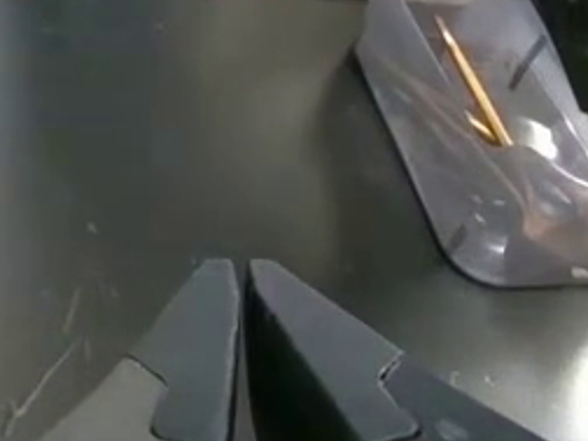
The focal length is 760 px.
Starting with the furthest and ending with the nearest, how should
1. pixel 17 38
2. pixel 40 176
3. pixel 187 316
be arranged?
pixel 17 38, pixel 40 176, pixel 187 316

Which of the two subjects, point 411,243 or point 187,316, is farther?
point 411,243

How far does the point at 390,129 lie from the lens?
0.42 metres

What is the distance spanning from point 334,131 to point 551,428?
0.568ft

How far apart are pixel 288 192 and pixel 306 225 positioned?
0.02 m

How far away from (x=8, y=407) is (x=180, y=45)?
0.23 metres

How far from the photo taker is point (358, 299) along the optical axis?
344mm

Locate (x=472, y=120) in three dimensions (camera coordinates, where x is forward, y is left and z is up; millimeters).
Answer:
(354, -79, 46)

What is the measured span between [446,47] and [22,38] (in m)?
0.25

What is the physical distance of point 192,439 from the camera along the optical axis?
0.06 m

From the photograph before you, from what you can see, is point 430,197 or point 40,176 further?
point 430,197

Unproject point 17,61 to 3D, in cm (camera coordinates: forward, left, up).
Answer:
(36.4, 13.9, 8.0)

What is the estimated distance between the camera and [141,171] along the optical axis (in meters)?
0.35

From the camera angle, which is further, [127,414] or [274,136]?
[274,136]

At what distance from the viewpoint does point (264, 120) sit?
398mm

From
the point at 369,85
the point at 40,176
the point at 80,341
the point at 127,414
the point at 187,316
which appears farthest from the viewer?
the point at 369,85

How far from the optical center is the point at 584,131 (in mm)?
468

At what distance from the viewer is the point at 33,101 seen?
35.2 cm

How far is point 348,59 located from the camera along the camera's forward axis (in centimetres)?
45.4

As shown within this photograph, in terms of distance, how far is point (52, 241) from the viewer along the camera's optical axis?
30.9 centimetres

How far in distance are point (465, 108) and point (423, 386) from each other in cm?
29.7

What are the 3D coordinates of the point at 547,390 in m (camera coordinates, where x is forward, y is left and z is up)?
(0.349, -0.107, -0.072)

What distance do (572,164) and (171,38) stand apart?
0.781 feet
